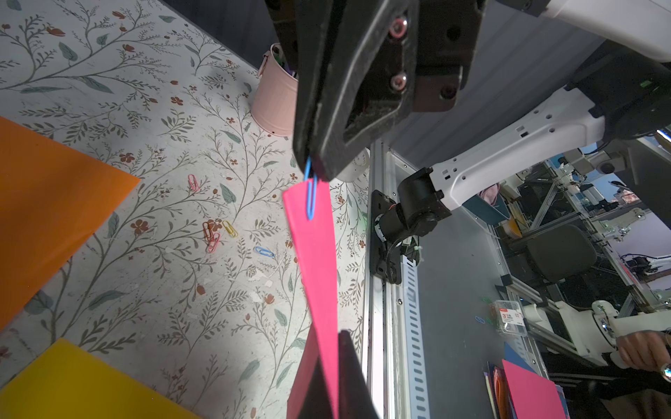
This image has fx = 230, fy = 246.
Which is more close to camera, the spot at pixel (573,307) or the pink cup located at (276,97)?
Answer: The pink cup located at (276,97)
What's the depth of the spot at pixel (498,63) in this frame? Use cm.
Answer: 52.5 centimeters
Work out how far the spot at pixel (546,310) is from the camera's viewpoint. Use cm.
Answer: 75.6 centimeters
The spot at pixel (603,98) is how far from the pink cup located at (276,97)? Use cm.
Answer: 43.8 centimeters
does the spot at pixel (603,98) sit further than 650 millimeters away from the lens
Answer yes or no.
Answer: No
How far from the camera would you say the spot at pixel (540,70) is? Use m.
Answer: 0.525 meters
